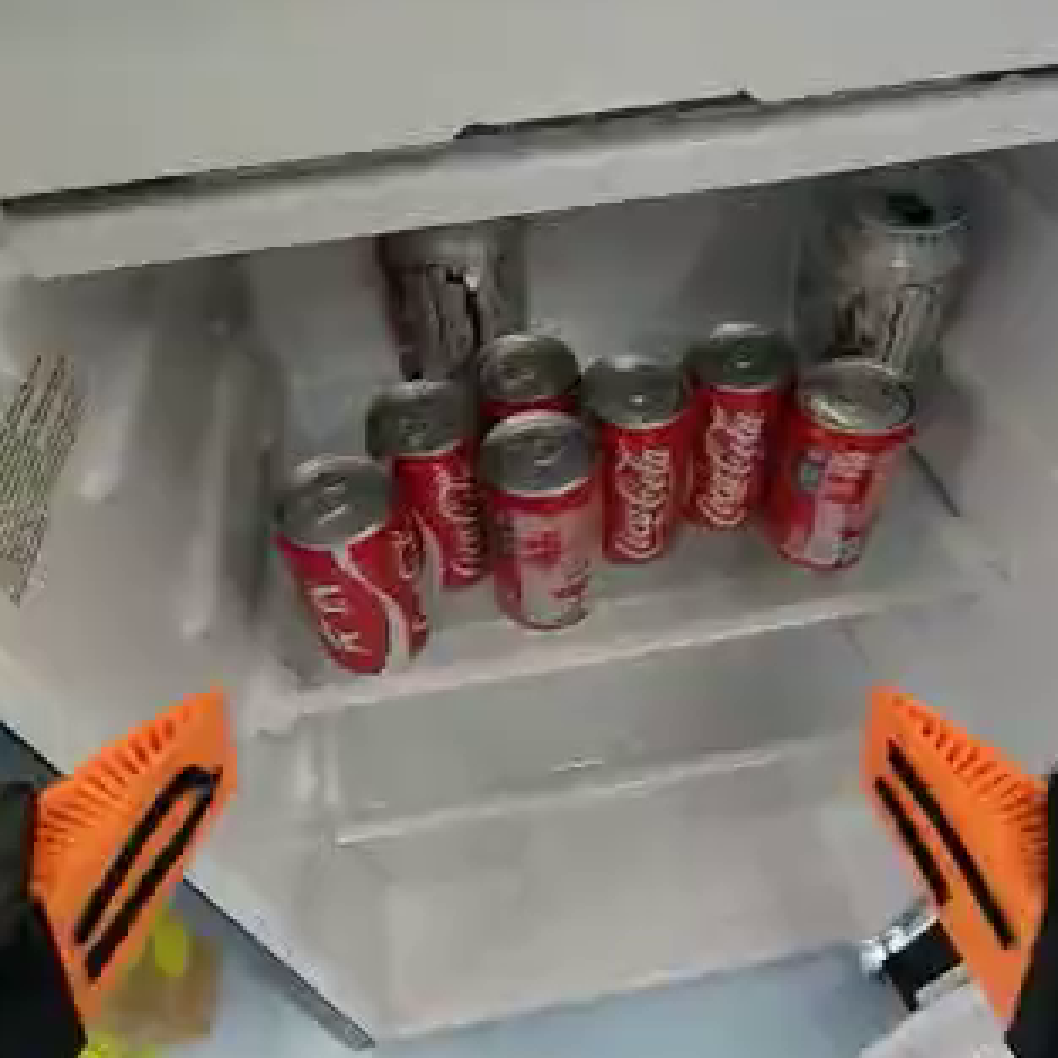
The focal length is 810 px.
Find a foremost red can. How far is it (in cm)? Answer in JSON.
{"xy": [353, 552], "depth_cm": 33.6}
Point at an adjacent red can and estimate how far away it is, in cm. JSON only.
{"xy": [532, 461], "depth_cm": 35.7}
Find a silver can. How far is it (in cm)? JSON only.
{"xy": [458, 292], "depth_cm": 42.1}
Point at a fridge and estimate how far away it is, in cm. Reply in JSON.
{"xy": [45, 32], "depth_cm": 17.3}
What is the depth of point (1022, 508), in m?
0.40
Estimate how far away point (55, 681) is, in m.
0.23
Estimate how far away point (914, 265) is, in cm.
37.4
